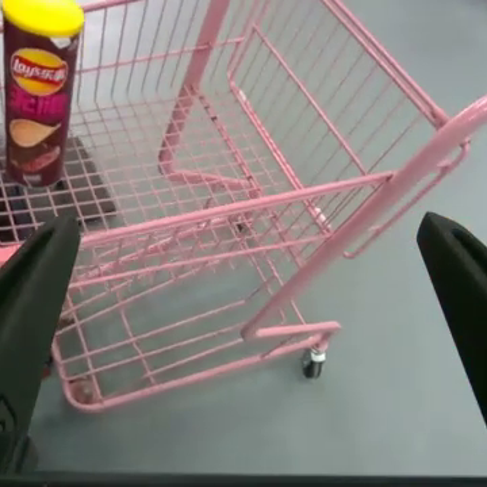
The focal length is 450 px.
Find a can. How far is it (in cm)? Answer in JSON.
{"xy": [43, 22], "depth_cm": 38.0}
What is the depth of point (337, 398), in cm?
103.4
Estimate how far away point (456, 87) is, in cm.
184.6
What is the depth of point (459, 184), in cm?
150.7
